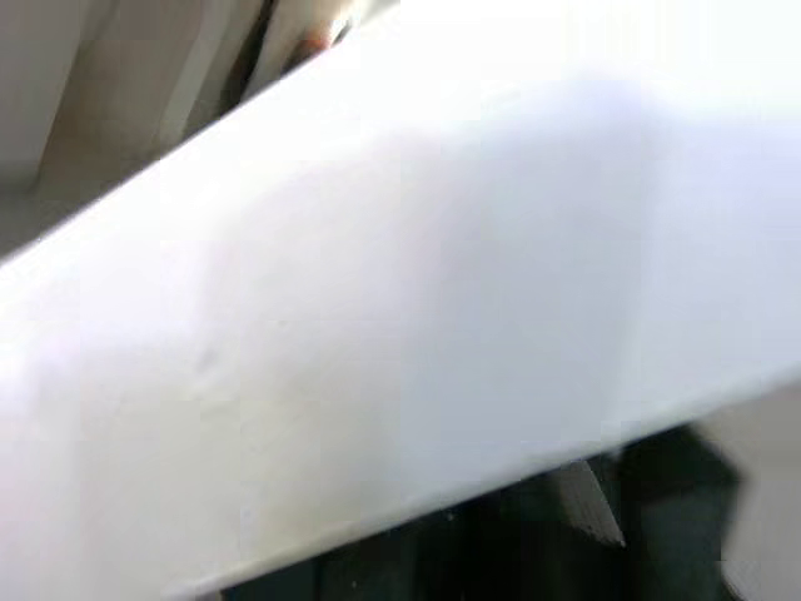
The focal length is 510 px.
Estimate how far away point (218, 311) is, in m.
0.067
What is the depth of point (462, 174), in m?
0.061
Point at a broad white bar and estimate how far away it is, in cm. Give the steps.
Pixel: (374, 313)
Edge pixels: (314, 59), (471, 498)
Size in the image = sqrt((471 - 314)^2 + (498 - 59)^2) = 466 px
Physical size ≈ 6.1 cm
Distance from the camera = focal length * physical size / size in the image = 510 * 6.1 / 466 = 6.7 cm
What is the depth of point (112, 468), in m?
0.077
